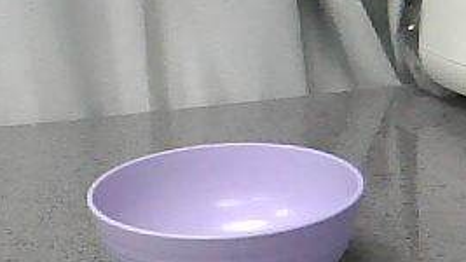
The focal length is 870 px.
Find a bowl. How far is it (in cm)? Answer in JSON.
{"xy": [166, 219], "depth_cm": 47.6}
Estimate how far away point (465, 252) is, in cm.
47.5
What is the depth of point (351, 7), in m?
0.808
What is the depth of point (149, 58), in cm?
81.6
